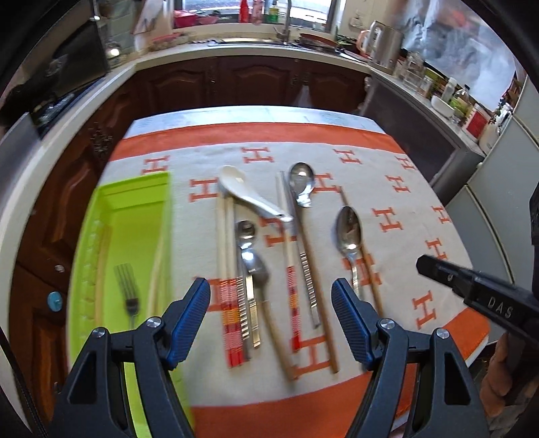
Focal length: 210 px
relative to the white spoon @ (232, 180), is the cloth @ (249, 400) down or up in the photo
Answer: down
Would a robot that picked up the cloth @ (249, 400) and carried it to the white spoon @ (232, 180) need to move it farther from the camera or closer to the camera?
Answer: farther
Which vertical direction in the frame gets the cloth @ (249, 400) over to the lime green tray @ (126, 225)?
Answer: up
